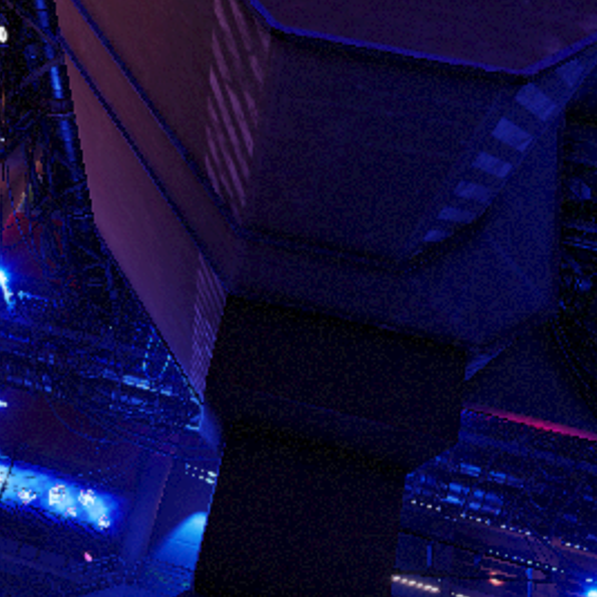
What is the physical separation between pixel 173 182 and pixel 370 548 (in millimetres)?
4874

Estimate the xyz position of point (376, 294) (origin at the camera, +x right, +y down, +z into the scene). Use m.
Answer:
(0.79, -0.06, 8.28)

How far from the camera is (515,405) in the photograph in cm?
1321

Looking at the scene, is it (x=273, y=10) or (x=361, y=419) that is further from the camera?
(x=361, y=419)

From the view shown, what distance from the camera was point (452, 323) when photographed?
857 cm

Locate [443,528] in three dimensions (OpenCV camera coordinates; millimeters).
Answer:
(6752, 11401, 38290)

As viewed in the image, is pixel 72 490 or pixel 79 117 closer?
pixel 79 117

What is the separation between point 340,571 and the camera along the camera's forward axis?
8.37 metres

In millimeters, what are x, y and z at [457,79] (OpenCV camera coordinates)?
(1044, -1527, 5214)

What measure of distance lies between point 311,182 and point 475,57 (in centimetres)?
192

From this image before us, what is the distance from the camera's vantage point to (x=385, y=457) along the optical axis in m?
8.87

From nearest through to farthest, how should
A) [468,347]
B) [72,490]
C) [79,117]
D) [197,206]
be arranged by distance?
1. [197,206]
2. [468,347]
3. [79,117]
4. [72,490]

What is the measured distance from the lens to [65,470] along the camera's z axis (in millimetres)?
43096

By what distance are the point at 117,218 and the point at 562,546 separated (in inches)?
1300

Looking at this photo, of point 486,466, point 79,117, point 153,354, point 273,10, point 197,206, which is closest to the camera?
point 273,10

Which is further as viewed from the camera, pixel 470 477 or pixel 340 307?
pixel 470 477

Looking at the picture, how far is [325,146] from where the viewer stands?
20.0 feet

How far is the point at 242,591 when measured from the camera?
8080 mm

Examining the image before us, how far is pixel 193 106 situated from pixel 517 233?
414cm

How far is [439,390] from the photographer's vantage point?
29.3 feet

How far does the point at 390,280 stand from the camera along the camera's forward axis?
7.95 meters

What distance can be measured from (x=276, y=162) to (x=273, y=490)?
4.10 m

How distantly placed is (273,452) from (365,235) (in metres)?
3.06
